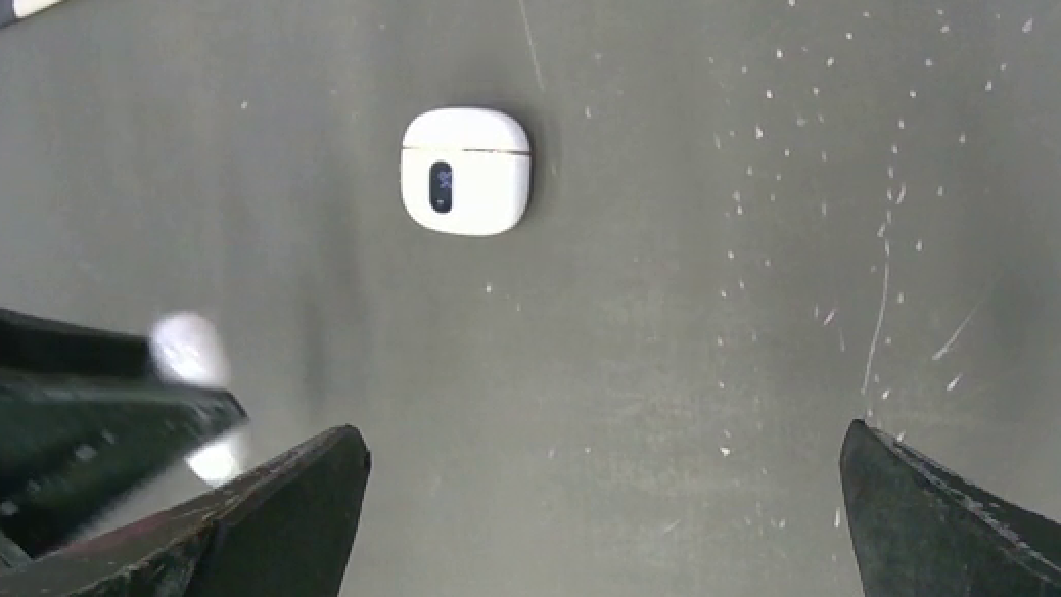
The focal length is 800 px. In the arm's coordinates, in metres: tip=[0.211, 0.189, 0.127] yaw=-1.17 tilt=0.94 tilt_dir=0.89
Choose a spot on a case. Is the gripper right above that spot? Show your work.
Case: pixel (467, 174)
Going straight down, the gripper lands at: (811, 375)
Error right in the image ≈ -0.115 m
Error up in the image ≈ 0.065 m
Image right, in the arm's axes = (cos(yaw), sin(yaw)) = (cos(-1.17), sin(-1.17)) = (0.390, -0.921)
Image up, in the arm's axes = (-sin(yaw), cos(yaw)) = (0.921, 0.390)
Move = error right × image right + error up × image up = -0.115 × (0.390, -0.921) + 0.065 × (0.921, 0.390) = (0.015, 0.131) m
New position = tip + move = (0.211, 0.189) + (0.015, 0.131) = (0.226, 0.320) m
Distance to move = √(0.015² + 0.131²) = 0.132 m
Lined up (within 0.02 m)? 0.132 ≥ 0.02, so no
